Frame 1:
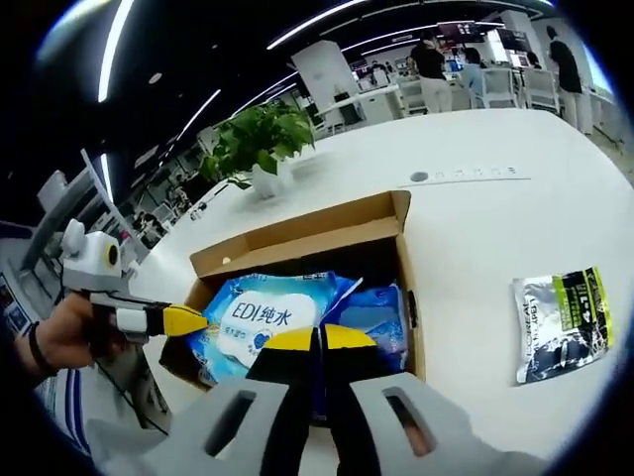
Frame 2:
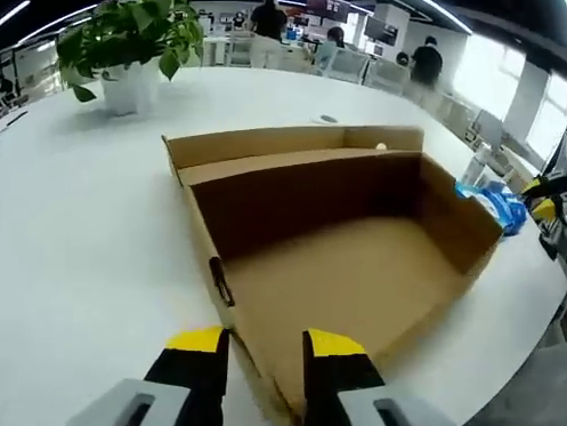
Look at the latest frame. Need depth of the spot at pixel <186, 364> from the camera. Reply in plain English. I'd say 0.067 meters.
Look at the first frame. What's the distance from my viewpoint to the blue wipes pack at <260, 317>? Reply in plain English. The camera is 0.155 meters from the blue wipes pack at <260, 317>.
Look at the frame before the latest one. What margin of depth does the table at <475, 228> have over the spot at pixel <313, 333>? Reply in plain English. By about 0.129 meters.
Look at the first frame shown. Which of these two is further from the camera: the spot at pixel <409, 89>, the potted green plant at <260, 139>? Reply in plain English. the spot at pixel <409, 89>
